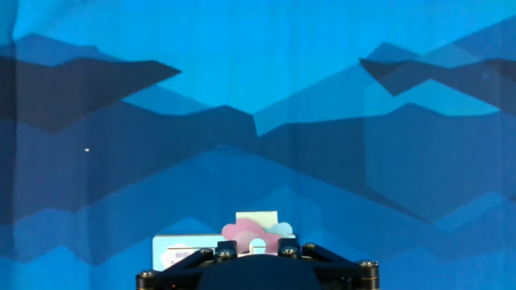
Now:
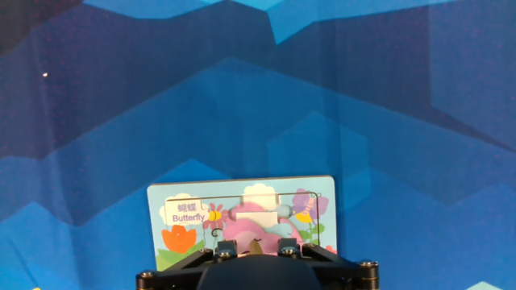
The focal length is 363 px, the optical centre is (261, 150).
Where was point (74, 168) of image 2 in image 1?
[98, 220]
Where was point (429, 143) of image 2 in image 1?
[366, 214]
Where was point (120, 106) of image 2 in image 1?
[139, 175]
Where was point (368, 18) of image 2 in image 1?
[323, 123]
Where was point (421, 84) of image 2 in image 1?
[360, 171]
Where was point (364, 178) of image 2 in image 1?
[319, 238]
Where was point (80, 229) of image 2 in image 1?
[96, 268]
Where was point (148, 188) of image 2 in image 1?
[153, 238]
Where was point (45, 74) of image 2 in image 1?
[87, 149]
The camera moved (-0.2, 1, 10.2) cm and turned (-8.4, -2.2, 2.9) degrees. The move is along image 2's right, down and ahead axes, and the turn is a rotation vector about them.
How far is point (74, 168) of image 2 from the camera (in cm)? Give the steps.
Match in image 1: (98, 220)
Lens distortion: small
With the camera's turn undone = (98, 220) rotated by (8.4, 2.2, -2.9) degrees = (120, 173)
Shift in x = 120 - 74 = 46 px
Pixels from centre = 120 - 261 = -141 px
Depth = (focal length * move right - pixels from centre * move ahead) / shift = (363 * (-0.2) - (-141) * 10.2) / 46 = (-72.6 - (-1438.2)) / 46 = 1365.6 / 46 = 29.7 cm
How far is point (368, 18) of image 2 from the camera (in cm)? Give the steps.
Match in image 1: (323, 123)
Lens distortion: small
With the camera's turn undone = (323, 123) rotated by (8.4, 2.2, -2.9) degrees = (336, 65)
Shift in y = 65 - 18 = 47 px
Pixels from centre = 65 - 150 = -85 px
Depth = (focal length * move down - pixels from centre * move ahead) / shift = (363 * 1 - (-85) * 10.2) / 47 = (363 - (-867)) / 47 = 1230 / 47 = 26.2 cm
